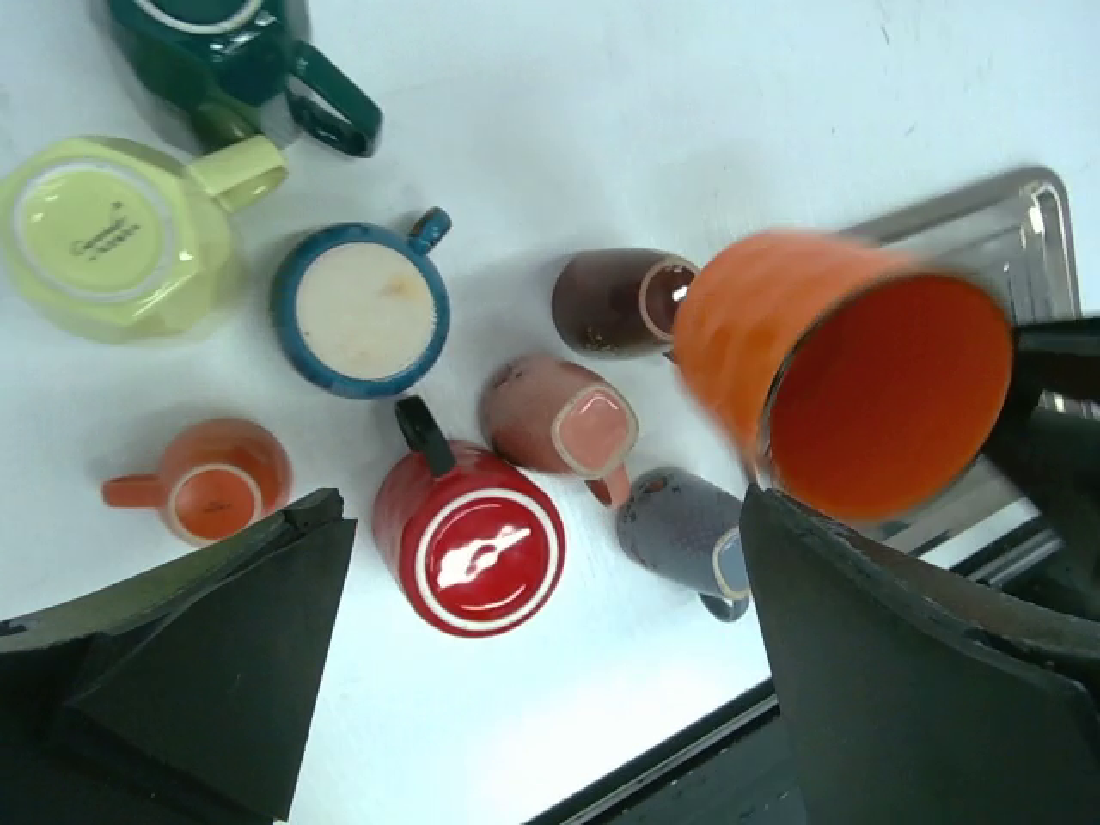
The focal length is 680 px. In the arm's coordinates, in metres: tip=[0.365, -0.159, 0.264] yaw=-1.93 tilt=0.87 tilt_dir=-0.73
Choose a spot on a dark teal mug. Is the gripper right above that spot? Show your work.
Dark teal mug: pixel (234, 64)
Spot straight below the gripper: (379, 414)
Offset right in the image ~ -0.064 m
Offset up in the image ~ 0.137 m
Image right, in the arm's axes = (cos(yaw), sin(yaw)) = (cos(-1.93), sin(-1.93)) = (-0.352, -0.936)
Image up, in the arm's axes = (-sin(yaw), cos(yaw)) = (0.936, -0.352)
Move = offset right * image right + offset up * image up = -0.064 * (-0.352, -0.936) + 0.137 * (0.936, -0.352) = (0.151, 0.012) m
Goal = tip + move = (0.365, -0.159) + (0.151, 0.012) = (0.516, -0.147) m
Distance to move = sqrt(0.151**2 + 0.012**2) = 0.151 m
Lined up (within 0.02 m)? 0.151 >= 0.02, so no
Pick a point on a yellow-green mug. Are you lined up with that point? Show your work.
Yellow-green mug: pixel (116, 232)
Spot straight below the gripper: (379, 414)
Offset right in the image ~ -0.104 m
Offset up in the image ~ 0.074 m
Image right, in the arm's axes = (cos(yaw), sin(yaw)) = (cos(-1.93), sin(-1.93)) = (-0.352, -0.936)
Image up, in the arm's axes = (-sin(yaw), cos(yaw)) = (0.936, -0.352)
Move = offset right * image right + offset up * image up = -0.104 * (-0.352, -0.936) + 0.074 * (0.936, -0.352) = (0.106, 0.071) m
Goal = tip + move = (0.365, -0.159) + (0.106, 0.071) = (0.471, -0.088) m
Distance to move = sqrt(0.106**2 + 0.071**2) = 0.128 m
Lined up (within 0.02 m)? 0.128 >= 0.02, so no
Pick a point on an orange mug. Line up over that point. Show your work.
Orange mug: pixel (849, 361)
Spot straight below the gripper: (379, 414)
Offset right in the image ~ 0.152 m
Offset up in the image ~ 0.029 m
Image right, in the arm's axes = (cos(yaw), sin(yaw)) = (cos(-1.93), sin(-1.93)) = (-0.352, -0.936)
Image up, in the arm's axes = (-sin(yaw), cos(yaw)) = (0.936, -0.352)
Move = offset right * image right + offset up * image up = 0.152 * (-0.352, -0.936) + 0.029 * (0.936, -0.352) = (-0.026, -0.152) m
Goal = tip + move = (0.365, -0.159) + (-0.026, -0.152) = (0.339, -0.311) m
Distance to move = sqrt((-0.026)**2 + (-0.152)**2) = 0.154 m
Already lined up (within 0.02 m)? 0.154 >= 0.02, so no
